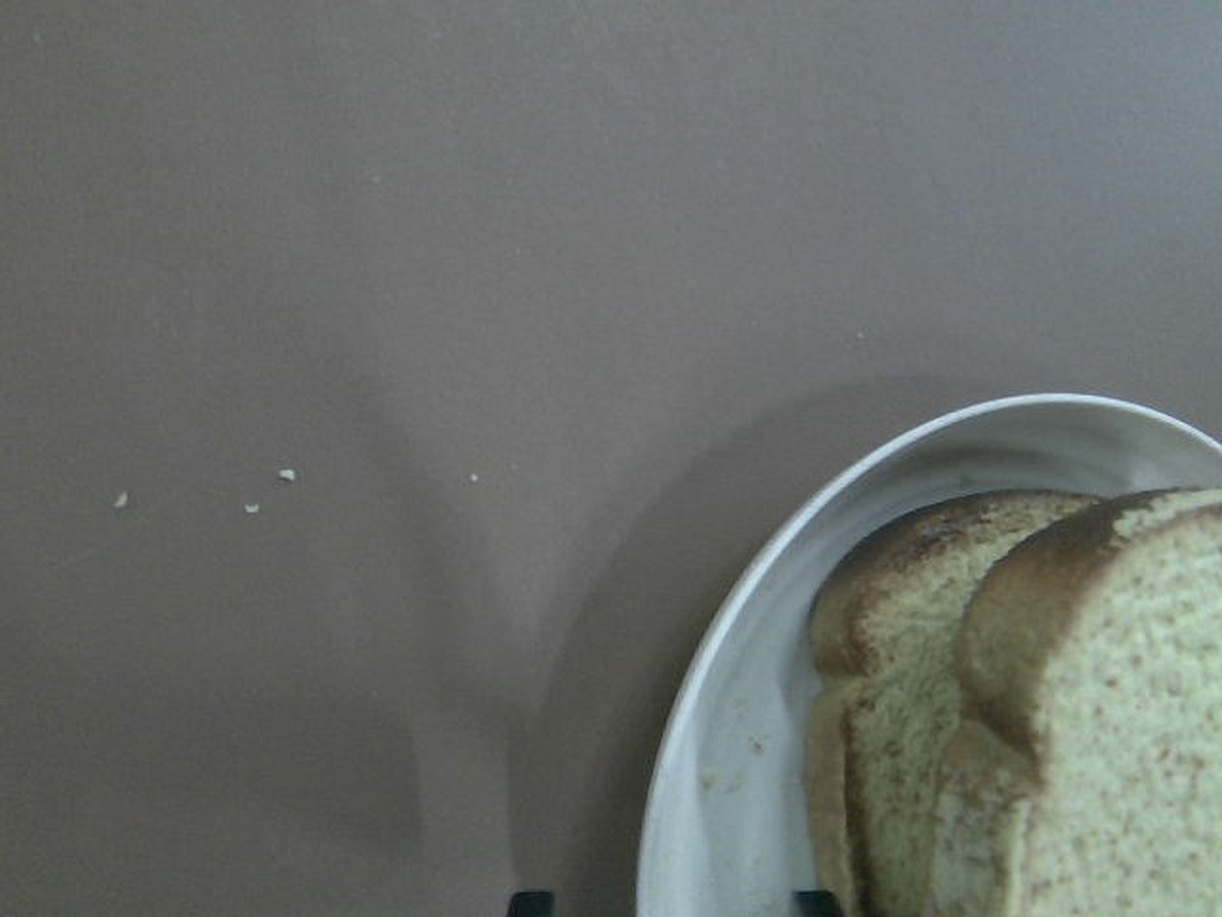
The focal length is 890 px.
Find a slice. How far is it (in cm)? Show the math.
Location: (888, 606)
Endpoints: (819, 870), (976, 495)
Apparent size = sqrt((976 - 819)**2 + (870 - 495)**2) = 407 px
True size ~ 8.7 cm
Distance from the camera = focal length * true size / apparent size = 890 * 8.7 / 407 = 19.0 cm
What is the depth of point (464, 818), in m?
0.174
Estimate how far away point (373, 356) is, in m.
0.172
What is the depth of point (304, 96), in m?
0.170
